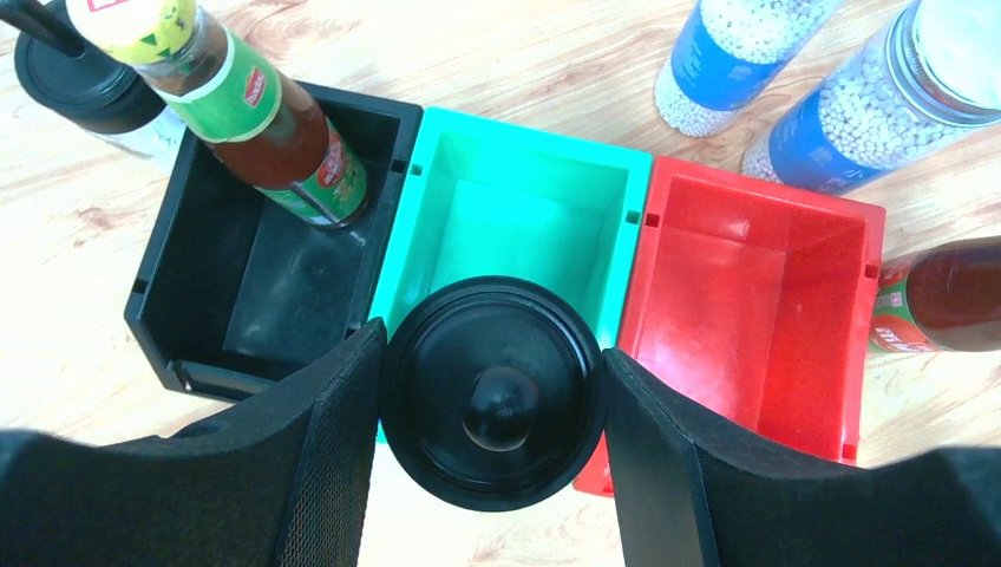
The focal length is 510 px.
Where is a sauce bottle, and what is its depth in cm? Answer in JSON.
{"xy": [262, 124], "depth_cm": 20.8}
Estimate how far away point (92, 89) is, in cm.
23.5
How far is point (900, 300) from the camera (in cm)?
25.0
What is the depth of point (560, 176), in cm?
29.1
